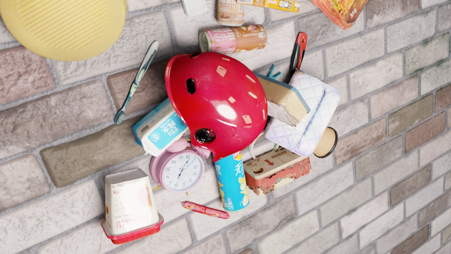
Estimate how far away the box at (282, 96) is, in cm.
92.4
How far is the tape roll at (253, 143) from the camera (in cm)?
105.4
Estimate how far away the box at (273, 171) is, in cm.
103.4
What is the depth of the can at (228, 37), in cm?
89.1
